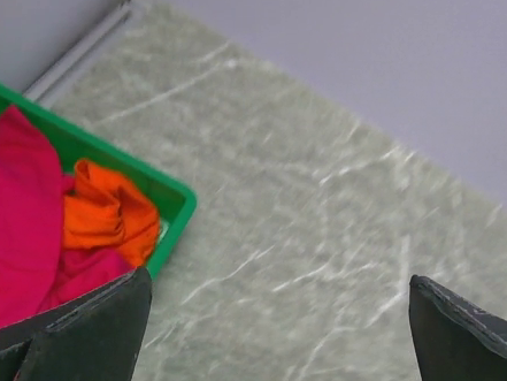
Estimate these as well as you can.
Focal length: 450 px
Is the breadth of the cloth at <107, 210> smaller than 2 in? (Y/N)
N
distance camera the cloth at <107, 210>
About 0.418 m.
